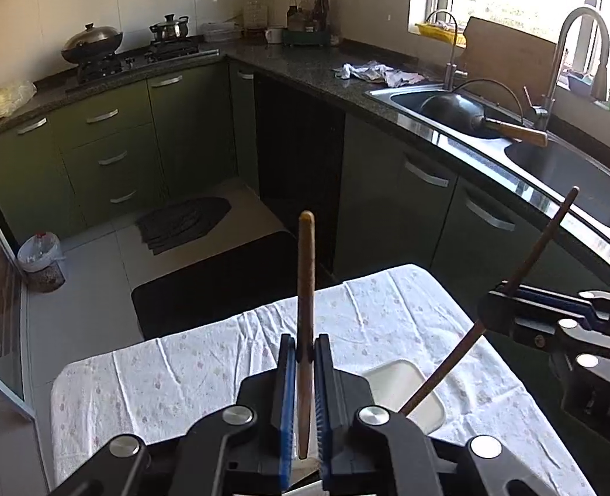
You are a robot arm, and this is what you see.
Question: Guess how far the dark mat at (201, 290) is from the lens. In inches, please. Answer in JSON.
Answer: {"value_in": 56.3}

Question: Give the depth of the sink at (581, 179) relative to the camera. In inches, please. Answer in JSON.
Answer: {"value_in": 30.7}

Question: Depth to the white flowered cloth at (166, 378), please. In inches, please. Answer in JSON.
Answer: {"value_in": 15.9}

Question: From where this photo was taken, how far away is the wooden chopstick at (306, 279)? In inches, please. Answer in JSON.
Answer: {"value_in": 5.1}

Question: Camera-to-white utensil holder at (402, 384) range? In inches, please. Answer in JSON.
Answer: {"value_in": 10.1}

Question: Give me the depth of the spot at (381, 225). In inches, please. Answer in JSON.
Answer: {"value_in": 40.3}

